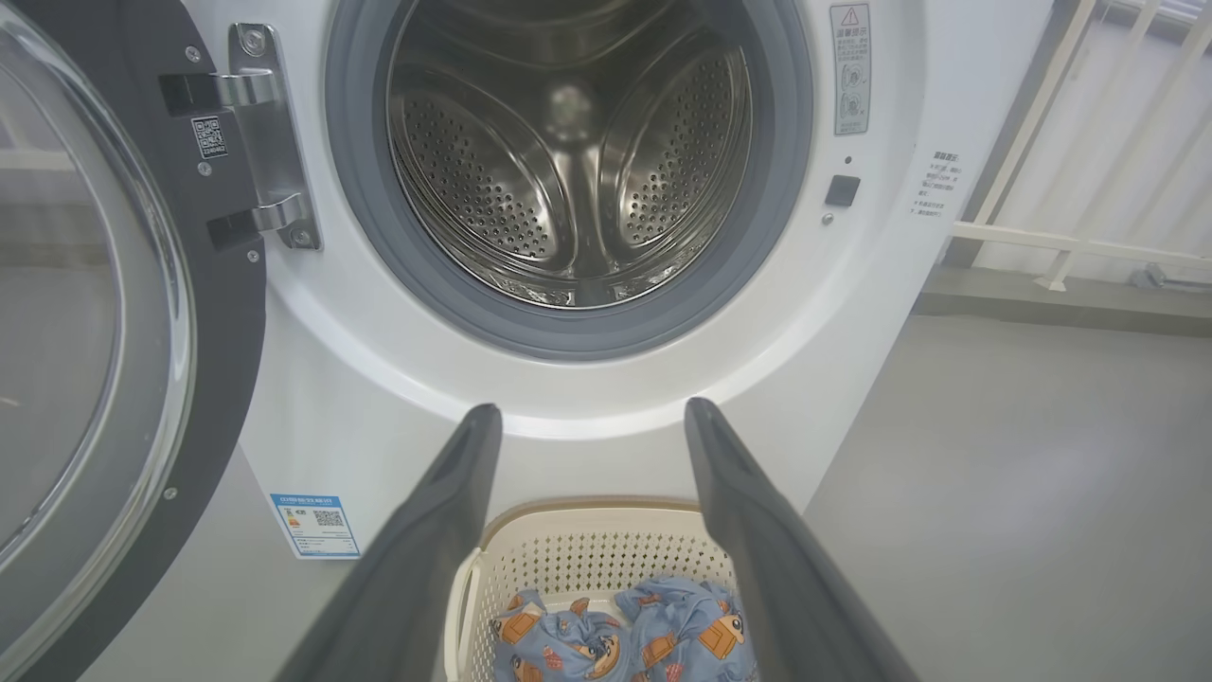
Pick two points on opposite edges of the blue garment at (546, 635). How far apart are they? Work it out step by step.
Physical span ≈ 12.6 cm
Edges: (496, 635), (627, 635)
Span in the image = 627 − 496 = 131 px
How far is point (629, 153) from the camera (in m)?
0.644
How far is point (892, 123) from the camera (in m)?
0.328
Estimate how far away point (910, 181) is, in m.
0.340
